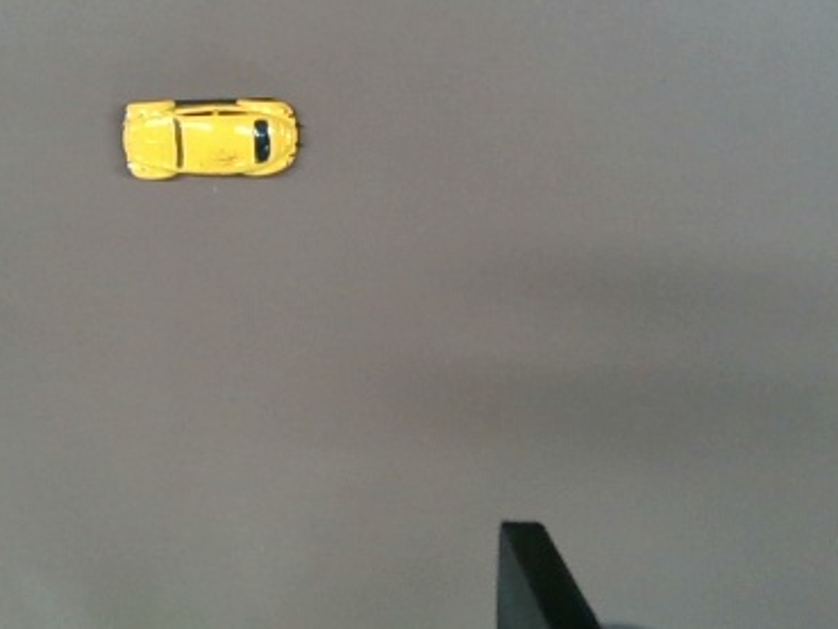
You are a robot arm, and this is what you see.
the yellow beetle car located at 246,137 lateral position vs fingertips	left by 0.8in
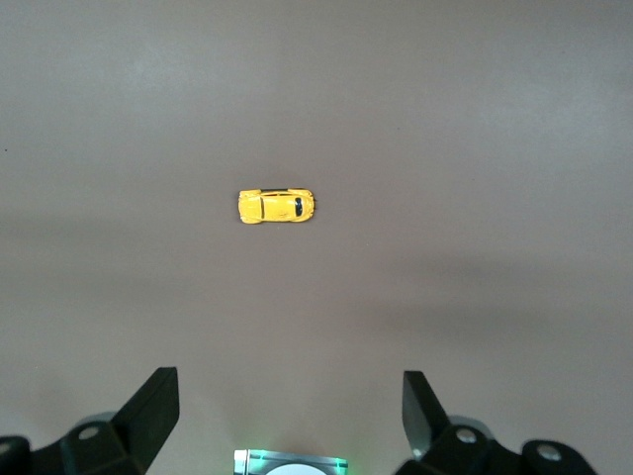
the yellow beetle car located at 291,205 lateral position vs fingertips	left by 0.9in
